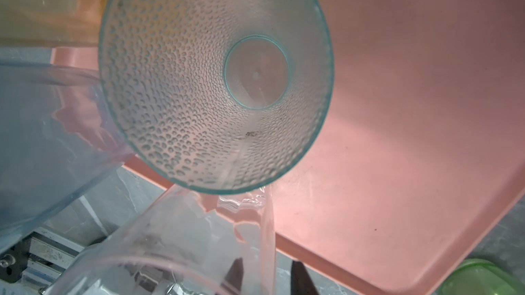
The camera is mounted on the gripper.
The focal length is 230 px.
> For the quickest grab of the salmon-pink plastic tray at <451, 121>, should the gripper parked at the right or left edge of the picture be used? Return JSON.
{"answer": "right"}
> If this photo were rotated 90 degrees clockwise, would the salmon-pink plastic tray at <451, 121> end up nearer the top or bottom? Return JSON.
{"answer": "bottom"}
